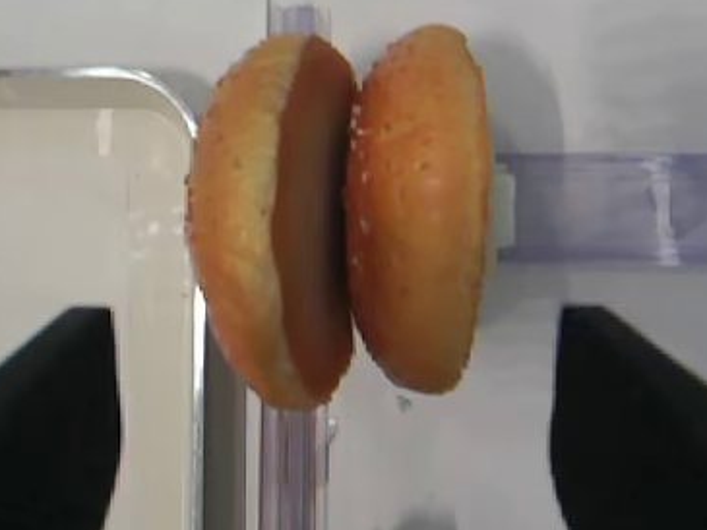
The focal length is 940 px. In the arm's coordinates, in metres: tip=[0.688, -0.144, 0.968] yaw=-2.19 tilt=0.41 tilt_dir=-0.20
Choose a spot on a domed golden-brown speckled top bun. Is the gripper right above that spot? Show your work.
Domed golden-brown speckled top bun: at (264, 213)
Spot straight below the gripper: (400, 285)
Offset right in the picture: about -0.027 m
Offset up in the picture: about 0.016 m
Picture right, in the arm's axes = (cos(yaw), sin(yaw)) = (cos(-2.19), sin(-2.19)) = (-0.580, -0.814)
Picture up, in the arm's axes = (-sin(yaw), cos(yaw)) = (0.814, -0.580)
Move = offset right * picture right + offset up * picture up = -0.027 * (-0.580, -0.814) + 0.016 * (0.814, -0.580) = (0.029, 0.013) m
New position = tip + move = (0.688, -0.144) + (0.029, 0.013) = (0.717, -0.131) m
Length of the move = sqrt(0.029^2 + 0.013^2) = 0.032 m
Lined up (within 0.02 m)? 0.032 >= 0.02, so no
